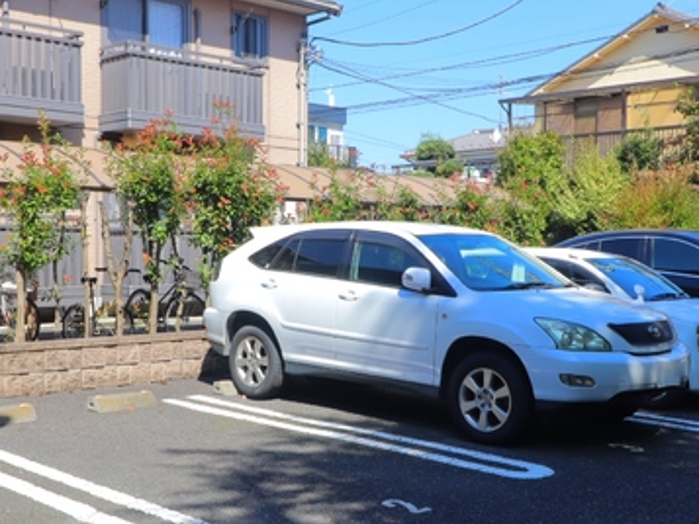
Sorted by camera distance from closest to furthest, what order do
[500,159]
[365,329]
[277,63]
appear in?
[365,329] → [277,63] → [500,159]

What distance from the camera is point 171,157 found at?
36.0 ft

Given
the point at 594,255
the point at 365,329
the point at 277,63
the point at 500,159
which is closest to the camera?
the point at 365,329

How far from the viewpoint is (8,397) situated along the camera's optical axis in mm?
9636

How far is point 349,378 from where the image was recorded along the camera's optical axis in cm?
889

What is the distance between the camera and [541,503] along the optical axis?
6.22 m

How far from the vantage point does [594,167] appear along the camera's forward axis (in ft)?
65.8

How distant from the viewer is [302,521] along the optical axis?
18.8 feet

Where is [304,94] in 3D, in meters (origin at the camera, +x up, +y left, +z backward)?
(3.59, 0.98, -22.07)

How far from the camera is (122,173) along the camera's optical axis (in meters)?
11.0

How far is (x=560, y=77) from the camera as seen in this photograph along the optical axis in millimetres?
32918

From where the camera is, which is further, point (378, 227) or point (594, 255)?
point (594, 255)

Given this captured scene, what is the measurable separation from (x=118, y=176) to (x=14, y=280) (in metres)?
1.93

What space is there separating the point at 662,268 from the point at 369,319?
4879 mm

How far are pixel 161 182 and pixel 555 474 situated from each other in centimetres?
565

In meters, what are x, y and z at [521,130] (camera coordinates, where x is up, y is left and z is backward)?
(3.75, -4.90, -29.29)

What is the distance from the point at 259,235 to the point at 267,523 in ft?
15.6

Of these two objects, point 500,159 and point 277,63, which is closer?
point 277,63

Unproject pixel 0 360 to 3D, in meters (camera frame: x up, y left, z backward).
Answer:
(-0.94, 3.31, -9.54)

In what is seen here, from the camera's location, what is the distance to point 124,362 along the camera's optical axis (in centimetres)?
1051

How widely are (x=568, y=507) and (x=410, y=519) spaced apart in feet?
3.41

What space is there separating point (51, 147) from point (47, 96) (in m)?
6.71

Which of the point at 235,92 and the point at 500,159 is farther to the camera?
the point at 500,159
